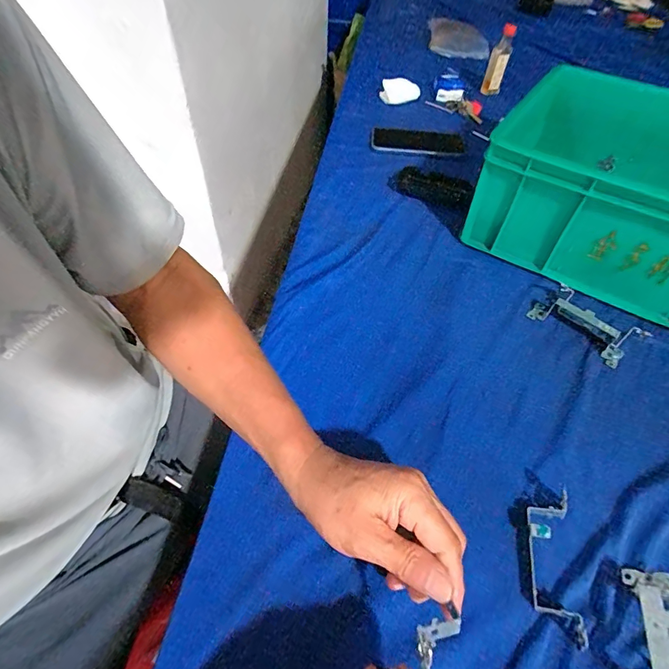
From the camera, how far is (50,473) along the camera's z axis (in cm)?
28.5

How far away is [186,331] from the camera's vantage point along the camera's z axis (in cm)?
33.6

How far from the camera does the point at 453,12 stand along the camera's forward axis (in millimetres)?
1170

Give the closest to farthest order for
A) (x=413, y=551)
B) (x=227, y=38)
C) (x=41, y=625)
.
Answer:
(x=413, y=551) → (x=41, y=625) → (x=227, y=38)

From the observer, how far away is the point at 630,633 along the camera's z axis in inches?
11.32

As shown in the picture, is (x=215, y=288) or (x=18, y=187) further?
(x=215, y=288)

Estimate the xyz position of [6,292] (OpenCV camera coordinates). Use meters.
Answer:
(-0.177, -0.023, 0.217)

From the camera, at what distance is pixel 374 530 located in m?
0.26

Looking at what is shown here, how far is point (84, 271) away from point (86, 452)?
0.14 metres

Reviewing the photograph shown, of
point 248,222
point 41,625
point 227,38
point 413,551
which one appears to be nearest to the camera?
point 413,551

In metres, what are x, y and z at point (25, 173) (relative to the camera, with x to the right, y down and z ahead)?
(-0.162, -0.085, 0.212)

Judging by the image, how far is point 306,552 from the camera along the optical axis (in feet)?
1.05

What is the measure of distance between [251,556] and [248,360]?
0.513 feet

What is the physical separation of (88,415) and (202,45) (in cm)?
113.6

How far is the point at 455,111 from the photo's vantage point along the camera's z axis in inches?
31.14

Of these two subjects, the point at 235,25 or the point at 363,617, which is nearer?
the point at 363,617

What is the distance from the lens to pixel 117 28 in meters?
0.65

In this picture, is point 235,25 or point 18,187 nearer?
point 18,187

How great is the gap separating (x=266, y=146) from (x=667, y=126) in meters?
0.98

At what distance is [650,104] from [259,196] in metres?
0.98

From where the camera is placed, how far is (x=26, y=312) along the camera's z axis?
0.23m

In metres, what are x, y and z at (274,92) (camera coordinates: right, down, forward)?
(-0.176, -0.714, 1.188)

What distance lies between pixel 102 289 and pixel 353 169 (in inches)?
18.95
